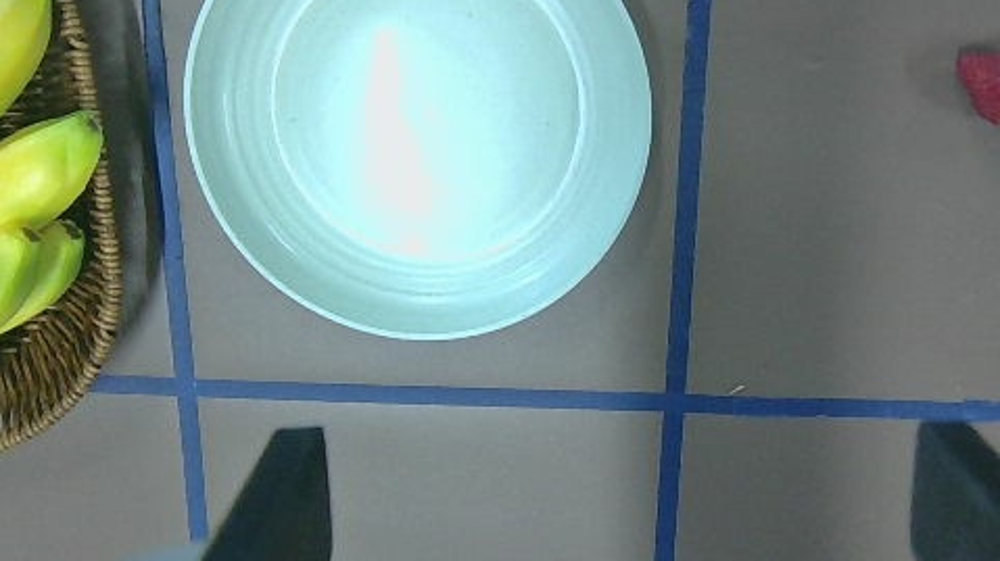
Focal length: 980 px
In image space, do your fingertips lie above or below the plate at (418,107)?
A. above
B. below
B
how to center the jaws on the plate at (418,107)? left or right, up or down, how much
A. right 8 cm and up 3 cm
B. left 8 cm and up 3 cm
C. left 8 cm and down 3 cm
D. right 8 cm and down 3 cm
B
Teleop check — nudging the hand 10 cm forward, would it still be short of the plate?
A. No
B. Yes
B
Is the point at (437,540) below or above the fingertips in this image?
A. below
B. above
A
